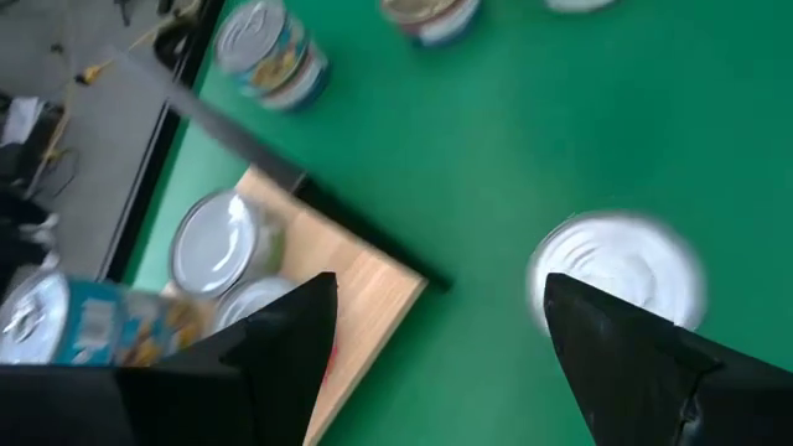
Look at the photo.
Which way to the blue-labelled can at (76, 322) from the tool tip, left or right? Left.
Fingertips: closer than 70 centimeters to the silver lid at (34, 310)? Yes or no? Yes.
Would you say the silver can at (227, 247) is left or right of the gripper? Left.
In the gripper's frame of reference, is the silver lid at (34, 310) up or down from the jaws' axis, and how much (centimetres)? Down: 7.8 centimeters.
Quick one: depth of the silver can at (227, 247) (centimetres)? 28.6 centimeters.
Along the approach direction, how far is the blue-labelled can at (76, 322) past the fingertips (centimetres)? 10.5 centimeters.
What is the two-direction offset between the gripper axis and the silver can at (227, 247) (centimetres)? Left: 13.4 centimeters, down: 5.7 centimeters.
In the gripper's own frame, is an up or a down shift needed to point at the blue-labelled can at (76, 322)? Down.
